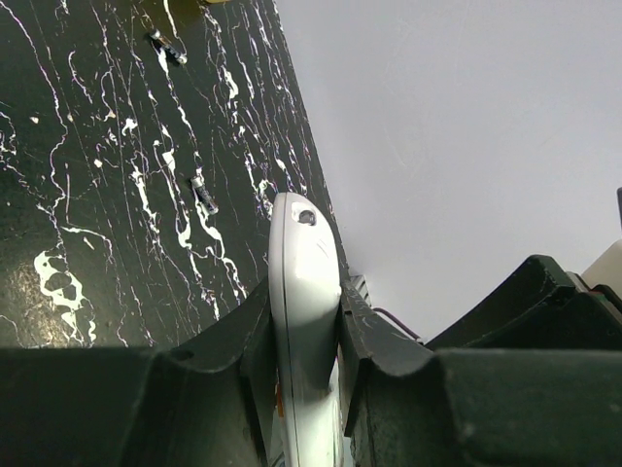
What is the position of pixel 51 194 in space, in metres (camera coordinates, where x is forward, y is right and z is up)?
(0.254, -0.176, 0.029)

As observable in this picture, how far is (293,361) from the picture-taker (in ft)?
0.36

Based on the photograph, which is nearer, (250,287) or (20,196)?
(20,196)

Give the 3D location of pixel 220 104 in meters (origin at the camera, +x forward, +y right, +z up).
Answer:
(0.464, -0.114, 0.163)

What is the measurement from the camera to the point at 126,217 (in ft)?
1.00

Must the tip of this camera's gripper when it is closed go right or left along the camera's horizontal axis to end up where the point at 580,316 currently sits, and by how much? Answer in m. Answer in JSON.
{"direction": "right", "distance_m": 0.115}

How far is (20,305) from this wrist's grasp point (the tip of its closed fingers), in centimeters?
18.9

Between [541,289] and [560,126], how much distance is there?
0.63m

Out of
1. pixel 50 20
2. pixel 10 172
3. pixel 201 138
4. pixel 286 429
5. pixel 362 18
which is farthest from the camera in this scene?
pixel 362 18

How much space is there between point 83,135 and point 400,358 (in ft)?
0.99

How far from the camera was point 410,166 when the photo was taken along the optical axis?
758 mm

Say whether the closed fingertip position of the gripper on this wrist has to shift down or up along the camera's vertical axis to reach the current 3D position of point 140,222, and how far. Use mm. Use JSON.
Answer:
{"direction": "up", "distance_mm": 32}

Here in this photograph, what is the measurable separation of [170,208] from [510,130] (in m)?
0.62

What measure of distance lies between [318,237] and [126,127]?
0.29 m

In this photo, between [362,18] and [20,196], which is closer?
[20,196]

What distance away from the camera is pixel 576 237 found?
0.69 meters

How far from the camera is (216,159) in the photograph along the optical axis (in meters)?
0.43

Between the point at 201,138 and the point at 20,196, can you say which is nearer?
the point at 20,196

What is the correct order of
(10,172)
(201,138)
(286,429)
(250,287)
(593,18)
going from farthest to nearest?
(593,18), (250,287), (201,138), (10,172), (286,429)

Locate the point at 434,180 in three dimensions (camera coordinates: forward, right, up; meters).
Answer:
(0.749, 0.243, 0.112)

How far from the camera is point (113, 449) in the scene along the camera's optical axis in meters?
0.03

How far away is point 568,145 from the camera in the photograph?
2.167ft

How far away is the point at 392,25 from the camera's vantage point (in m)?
0.71

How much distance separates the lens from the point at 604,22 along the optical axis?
0.61m

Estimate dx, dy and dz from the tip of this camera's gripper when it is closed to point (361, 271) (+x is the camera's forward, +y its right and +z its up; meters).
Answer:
(0.698, 0.110, -0.058)

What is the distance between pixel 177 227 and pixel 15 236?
0.456 feet

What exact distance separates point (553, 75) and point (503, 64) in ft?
0.27
